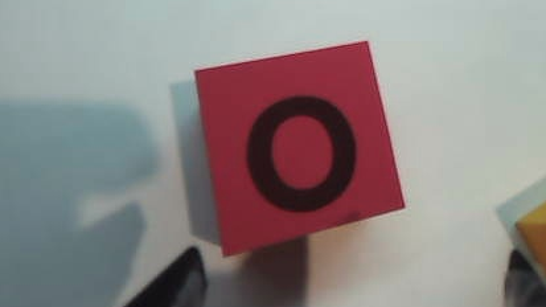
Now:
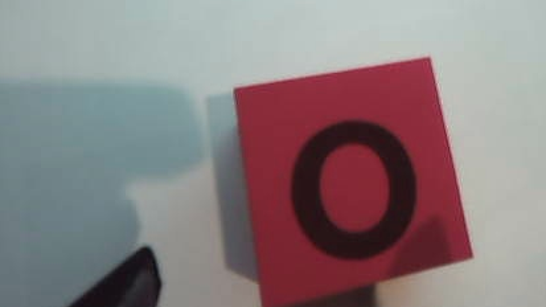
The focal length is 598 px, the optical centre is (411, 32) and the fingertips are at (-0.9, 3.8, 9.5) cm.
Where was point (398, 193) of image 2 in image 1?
[340, 156]
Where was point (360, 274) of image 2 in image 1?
[309, 223]
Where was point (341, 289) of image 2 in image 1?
[294, 236]
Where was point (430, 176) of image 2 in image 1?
[367, 141]
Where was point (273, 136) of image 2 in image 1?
[230, 111]
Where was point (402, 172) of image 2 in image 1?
[343, 138]
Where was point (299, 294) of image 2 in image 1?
[256, 241]
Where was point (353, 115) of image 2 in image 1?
[300, 92]
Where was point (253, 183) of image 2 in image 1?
[214, 150]
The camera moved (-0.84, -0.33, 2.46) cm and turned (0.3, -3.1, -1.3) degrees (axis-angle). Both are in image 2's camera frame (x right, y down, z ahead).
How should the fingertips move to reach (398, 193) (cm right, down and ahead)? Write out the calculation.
In image 1: (340, 156)
Lens distortion: small
Without the rotation = (340, 156) rotated by (-0.3, 3.1, 1.3) degrees = (370, 157)
Parallax in y = 157 − 193 = -36 px
Pixels from centre = 157 − 32 = 125 px
Depth = (focal length × move down − pixels from centre × move ahead) / parallax = (598 × (-0.33) − 125 × 2.46) / (-36) = (-197.34 − 307.5) / (-36) = -504.84 / (-36) = 14.0 cm
Right of the camera = (x − centre x) × depth / focal length = (398 − 411) × 14.0 / 598 = -0.3 cm
Down from the camera = (y − centre y) × depth / focal length = (193 − 32) × 14.0 / 598 = 3.8 cm
Offset = (right, down, depth) − fingertips = (-0.3, 3.8, 14.0) − (-0.9, 3.8, 9.5) = (0.6, 0.0, 4.5) cm
If I closed now, would that point be between the fingertips? no
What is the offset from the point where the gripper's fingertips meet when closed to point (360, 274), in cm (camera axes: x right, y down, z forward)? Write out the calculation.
In image 1: (309, 223)
Lens distortion: small
Without the rotation = (309, 223) rotated by (-0.3, 3.1, 1.3) degrees = (338, 223)
Parallax in y = 223 − 274 = -51 px
Pixels from centre = 223 − 32 = 191 px
Depth = (focal length × move down − pixels from centre × move ahead) / parallax = (598 × (-0.33) − 191 × 2.46) / (-51) = (-197.34 − 469.86) / (-51) = -667.2 / (-51) = 13.1 cm
Right of the camera = (x − centre x) × depth / focal length = (360 − 411) × 13.1 / 598 = -1.1 cm
Down from the camera = (y − centre y) × depth / focal length = (274 − 32) × 13.1 / 598 = 5.3 cm
Offset = (right, down, depth) − fingertips = (-1.1, 5.3, 13.1) − (-0.9, 3.8, 9.5) = (-0.2, 1.5, 3.6) cm
If I closed now, would that point be between the fingertips? no
